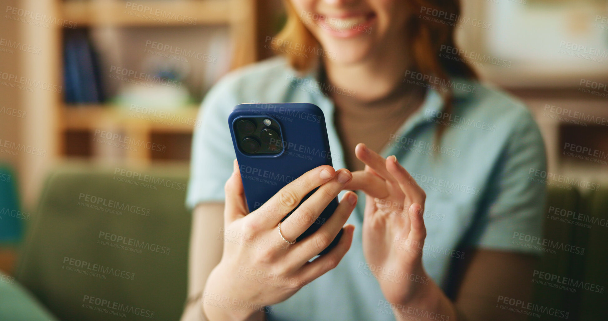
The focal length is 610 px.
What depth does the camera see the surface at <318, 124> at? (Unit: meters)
approx. 0.519 m

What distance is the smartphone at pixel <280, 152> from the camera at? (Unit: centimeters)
approx. 54.4 cm

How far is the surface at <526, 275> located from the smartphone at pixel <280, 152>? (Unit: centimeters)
approx. 38.4 cm

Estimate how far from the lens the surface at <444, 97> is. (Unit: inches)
approx. 30.3 in

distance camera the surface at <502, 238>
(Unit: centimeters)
approx. 73.0 cm

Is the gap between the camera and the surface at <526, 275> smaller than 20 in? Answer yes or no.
no

